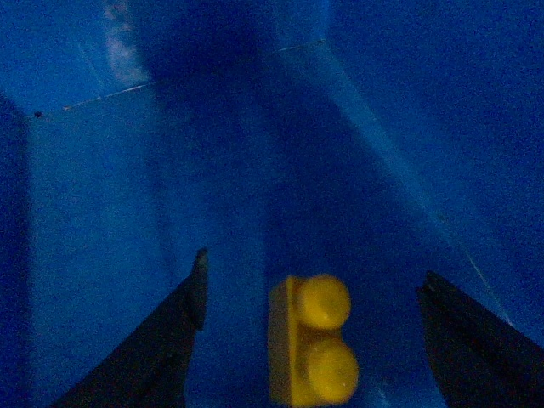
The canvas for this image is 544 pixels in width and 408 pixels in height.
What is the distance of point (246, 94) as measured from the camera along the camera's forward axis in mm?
322

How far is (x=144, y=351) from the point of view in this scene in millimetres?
71

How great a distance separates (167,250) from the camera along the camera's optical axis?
251 mm

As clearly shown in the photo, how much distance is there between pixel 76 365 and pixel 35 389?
2.5 centimetres

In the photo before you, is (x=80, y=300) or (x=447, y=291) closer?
(x=447, y=291)

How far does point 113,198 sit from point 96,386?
9.32 inches

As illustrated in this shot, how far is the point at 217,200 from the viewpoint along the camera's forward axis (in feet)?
0.890

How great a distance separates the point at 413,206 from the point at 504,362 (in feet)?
0.673

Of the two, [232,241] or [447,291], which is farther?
[232,241]

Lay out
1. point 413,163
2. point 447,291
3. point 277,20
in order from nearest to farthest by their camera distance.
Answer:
point 447,291
point 413,163
point 277,20

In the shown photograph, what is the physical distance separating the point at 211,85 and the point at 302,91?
8.7 centimetres

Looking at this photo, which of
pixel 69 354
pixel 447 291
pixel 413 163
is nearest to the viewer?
pixel 447 291

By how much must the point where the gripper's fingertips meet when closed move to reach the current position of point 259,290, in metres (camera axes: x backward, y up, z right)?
(-0.138, -0.032, -0.022)

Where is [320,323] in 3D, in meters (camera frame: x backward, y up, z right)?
(-0.159, -0.052, 0.020)

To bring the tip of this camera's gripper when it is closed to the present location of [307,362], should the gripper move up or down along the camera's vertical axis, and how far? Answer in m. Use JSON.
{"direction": "down", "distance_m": 0.046}

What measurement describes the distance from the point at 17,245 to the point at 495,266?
1.115 ft

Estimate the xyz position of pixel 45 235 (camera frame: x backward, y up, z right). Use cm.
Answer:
(-26.2, -1.8, -17.9)

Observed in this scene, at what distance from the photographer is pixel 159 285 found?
24.2 cm

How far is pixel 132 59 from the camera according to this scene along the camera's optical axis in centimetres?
30.6

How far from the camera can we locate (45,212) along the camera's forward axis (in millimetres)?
271

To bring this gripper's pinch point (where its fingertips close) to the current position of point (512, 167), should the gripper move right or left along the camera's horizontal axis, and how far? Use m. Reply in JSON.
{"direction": "right", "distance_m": 0.121}

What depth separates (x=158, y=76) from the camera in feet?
1.076

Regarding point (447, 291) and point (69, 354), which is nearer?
point (447, 291)

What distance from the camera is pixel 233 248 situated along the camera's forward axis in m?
0.252

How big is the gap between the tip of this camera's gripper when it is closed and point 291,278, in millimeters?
84

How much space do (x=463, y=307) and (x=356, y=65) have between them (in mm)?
277

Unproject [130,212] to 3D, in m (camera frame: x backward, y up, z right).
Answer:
(-0.268, 0.000, -0.116)
